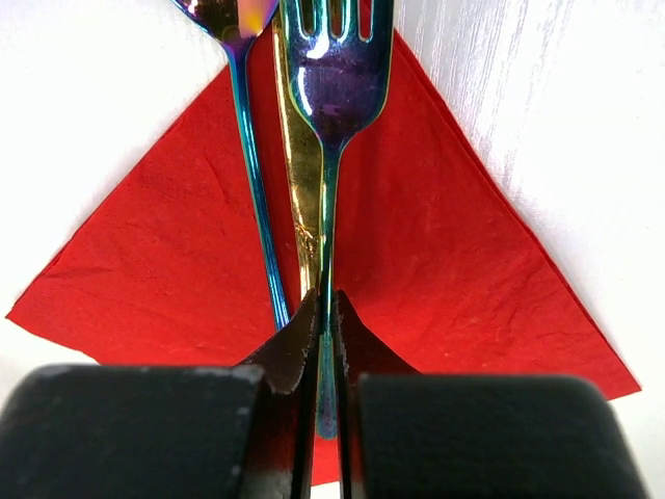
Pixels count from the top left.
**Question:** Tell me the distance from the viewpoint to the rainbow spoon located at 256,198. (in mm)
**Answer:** Along the camera's viewing axis, the rainbow spoon located at 256,198 is 132 mm out.

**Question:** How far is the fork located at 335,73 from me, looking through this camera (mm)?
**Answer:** Relative to the camera, the fork located at 335,73 sits at a depth of 98 mm.

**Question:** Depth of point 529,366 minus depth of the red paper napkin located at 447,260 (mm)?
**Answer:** The additional distance from the camera to point 529,366, beyond the red paper napkin located at 447,260, is 27 mm.

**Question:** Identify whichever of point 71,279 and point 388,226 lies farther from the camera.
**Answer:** Between point 71,279 and point 388,226, the object deeper in the scene is point 71,279.

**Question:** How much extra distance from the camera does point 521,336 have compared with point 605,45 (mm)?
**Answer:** Taking point 605,45 as the reference, point 521,336 is farther away by 61 mm.

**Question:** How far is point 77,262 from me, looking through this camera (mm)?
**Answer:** From the viewpoint of this photo, point 77,262 is 165 mm away.

